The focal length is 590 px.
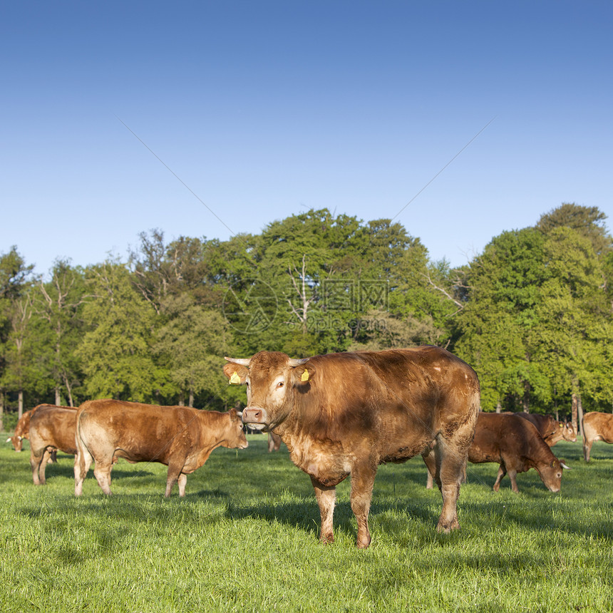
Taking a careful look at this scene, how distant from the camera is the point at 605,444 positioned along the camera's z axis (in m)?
37.2

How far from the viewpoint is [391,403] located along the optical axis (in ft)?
23.2

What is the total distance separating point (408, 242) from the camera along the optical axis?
7381 cm

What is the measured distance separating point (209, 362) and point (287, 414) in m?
49.9

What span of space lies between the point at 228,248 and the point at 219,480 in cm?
5453

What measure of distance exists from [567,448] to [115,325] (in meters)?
43.4

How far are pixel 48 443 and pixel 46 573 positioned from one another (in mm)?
12681

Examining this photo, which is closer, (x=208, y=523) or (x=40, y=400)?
(x=208, y=523)

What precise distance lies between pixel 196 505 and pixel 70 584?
3.83 metres

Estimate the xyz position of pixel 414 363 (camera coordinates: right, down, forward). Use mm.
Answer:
(1415, 752, 7676)

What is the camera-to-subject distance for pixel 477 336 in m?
54.1

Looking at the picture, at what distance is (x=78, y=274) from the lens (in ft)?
249

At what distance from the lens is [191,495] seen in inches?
477

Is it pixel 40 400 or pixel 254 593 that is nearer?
pixel 254 593

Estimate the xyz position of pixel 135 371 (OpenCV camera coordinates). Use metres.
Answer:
(-16.56, 6.23, 56.56)

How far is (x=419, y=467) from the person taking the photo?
20.5m

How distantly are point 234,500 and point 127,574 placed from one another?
515 centimetres

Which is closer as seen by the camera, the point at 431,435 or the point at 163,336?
the point at 431,435

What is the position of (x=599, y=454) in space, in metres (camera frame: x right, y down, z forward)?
(13.19, 6.67, 26.41)

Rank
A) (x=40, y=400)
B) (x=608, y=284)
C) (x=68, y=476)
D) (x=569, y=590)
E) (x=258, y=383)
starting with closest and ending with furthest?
(x=569, y=590), (x=258, y=383), (x=68, y=476), (x=608, y=284), (x=40, y=400)

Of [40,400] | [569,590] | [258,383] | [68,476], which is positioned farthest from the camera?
[40,400]

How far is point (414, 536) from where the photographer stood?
6680 mm

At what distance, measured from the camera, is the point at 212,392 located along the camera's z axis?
189 ft
